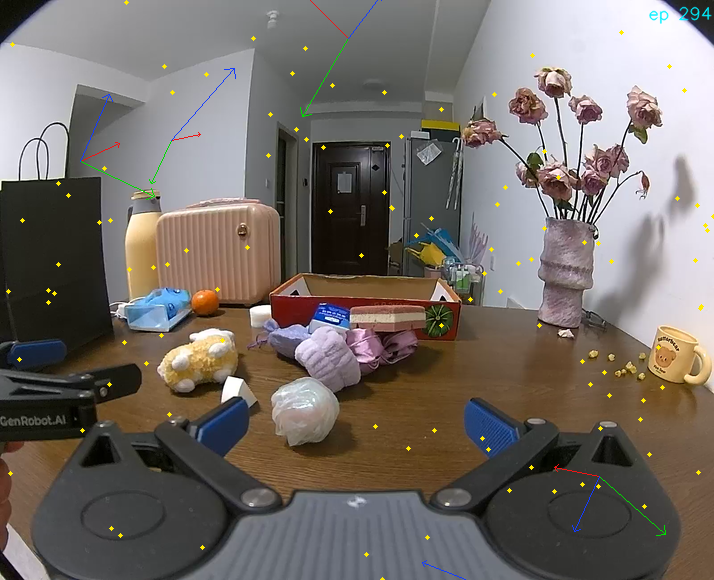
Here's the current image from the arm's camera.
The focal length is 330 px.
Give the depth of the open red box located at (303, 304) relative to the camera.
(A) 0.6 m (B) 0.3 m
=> (A)
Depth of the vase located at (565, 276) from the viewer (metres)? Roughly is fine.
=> 0.6 m.
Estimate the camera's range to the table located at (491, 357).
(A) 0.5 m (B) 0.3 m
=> (A)
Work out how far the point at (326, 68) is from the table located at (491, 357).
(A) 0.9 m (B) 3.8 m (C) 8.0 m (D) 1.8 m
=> (B)
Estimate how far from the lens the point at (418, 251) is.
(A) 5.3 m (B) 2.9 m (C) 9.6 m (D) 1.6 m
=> (B)
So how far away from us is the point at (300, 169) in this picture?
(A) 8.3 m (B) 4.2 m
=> (B)
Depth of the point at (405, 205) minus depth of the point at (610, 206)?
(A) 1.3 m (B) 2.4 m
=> (B)
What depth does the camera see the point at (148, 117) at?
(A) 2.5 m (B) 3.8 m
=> (A)
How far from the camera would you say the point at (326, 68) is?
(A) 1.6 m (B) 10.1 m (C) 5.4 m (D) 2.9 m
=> (D)
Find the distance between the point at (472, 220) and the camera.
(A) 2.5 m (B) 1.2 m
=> (A)
